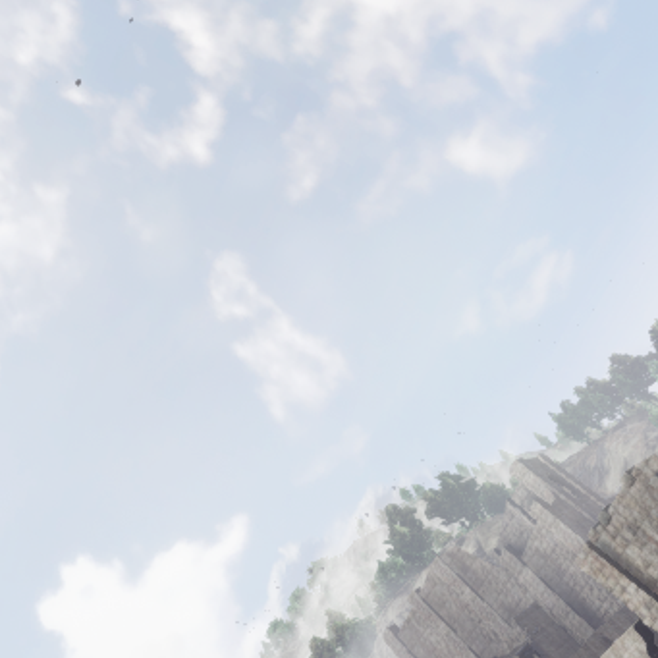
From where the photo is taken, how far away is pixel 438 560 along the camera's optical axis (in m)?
60.2

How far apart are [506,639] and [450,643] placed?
5.23m

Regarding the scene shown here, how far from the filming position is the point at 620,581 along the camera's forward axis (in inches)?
1181

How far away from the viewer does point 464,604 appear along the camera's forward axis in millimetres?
59241

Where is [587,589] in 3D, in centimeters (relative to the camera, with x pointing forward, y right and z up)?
(5336, 1844, -1879)

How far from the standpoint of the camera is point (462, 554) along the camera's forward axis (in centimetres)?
5932

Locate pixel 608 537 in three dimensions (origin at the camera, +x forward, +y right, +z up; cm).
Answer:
(3010, 1137, -843)

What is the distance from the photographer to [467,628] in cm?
5906

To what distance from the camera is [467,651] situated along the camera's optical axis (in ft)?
193

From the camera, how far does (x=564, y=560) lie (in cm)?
5430

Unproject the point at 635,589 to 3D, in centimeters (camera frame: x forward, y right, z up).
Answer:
(2961, 1208, -1028)

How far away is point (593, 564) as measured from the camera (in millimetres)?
30654

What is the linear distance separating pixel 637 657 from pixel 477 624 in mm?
29741

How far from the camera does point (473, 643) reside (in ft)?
193
